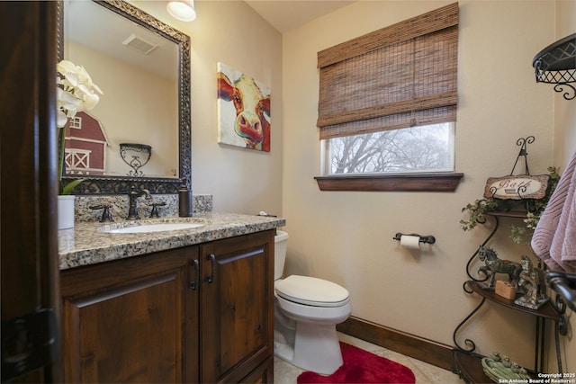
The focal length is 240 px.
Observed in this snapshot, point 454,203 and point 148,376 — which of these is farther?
point 454,203

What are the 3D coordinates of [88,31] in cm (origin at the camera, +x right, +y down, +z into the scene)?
(-93, -75, 113)

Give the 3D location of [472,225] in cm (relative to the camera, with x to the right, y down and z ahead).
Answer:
(103, 19, 135)

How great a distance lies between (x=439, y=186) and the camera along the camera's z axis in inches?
59.7

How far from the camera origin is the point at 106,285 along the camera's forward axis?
66 cm

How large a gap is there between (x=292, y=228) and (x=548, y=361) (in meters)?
1.68

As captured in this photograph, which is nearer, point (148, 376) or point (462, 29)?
point (148, 376)

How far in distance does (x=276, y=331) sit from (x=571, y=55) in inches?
79.4

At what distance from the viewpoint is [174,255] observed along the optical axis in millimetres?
804

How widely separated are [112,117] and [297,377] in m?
1.74

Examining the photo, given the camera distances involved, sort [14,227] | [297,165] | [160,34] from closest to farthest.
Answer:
[14,227]
[160,34]
[297,165]

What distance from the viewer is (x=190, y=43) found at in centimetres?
149

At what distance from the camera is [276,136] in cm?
216

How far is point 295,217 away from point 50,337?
1.92 meters

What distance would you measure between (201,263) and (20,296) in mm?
637

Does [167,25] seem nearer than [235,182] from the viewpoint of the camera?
Yes

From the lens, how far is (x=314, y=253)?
2.06m

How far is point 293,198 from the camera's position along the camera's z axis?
7.18 ft

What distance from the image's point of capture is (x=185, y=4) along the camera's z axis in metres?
1.30

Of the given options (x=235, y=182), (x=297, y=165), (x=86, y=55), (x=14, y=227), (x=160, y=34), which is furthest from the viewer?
(x=297, y=165)

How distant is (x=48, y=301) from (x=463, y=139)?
1848 mm

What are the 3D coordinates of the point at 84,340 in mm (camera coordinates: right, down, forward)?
(-531, 387, 630)

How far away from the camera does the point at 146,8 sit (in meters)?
1.31
